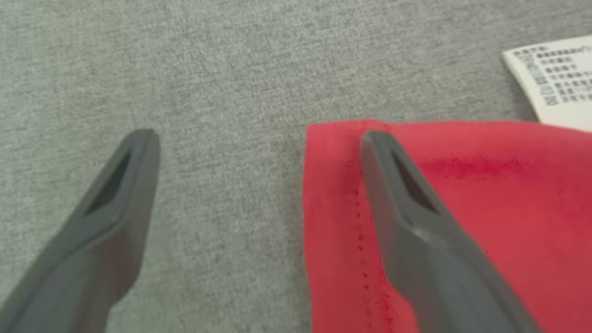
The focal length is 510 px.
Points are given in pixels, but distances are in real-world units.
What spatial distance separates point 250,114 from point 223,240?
0.035 metres

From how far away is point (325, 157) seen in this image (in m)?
0.127

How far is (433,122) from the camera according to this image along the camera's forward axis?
14.1 centimetres

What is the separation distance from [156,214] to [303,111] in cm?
4.8

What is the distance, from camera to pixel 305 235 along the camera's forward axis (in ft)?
0.404

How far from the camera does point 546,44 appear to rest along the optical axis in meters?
0.156

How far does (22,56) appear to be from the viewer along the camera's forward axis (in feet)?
0.441

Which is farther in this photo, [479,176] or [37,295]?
[479,176]

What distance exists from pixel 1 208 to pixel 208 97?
0.196 ft

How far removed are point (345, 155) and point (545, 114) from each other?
5.8cm

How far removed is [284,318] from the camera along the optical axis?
0.386 ft

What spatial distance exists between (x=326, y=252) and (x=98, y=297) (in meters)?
0.059

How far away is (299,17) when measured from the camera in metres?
0.150

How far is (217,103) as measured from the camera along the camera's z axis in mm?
136

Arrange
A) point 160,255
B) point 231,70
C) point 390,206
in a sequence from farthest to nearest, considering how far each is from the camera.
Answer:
1. point 231,70
2. point 160,255
3. point 390,206

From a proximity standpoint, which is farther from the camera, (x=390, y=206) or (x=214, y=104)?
(x=214, y=104)

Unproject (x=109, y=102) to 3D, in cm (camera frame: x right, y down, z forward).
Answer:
(-5.0, -1.8, 13.2)

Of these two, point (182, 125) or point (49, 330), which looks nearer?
point (49, 330)

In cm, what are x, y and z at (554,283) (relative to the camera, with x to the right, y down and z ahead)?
(5.7, 2.6, 11.9)

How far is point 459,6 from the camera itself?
0.519 ft

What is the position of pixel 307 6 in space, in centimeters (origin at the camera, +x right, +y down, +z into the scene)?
(0.4, -4.9, 15.2)

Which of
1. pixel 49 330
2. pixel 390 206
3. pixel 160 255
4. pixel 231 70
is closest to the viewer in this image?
pixel 49 330
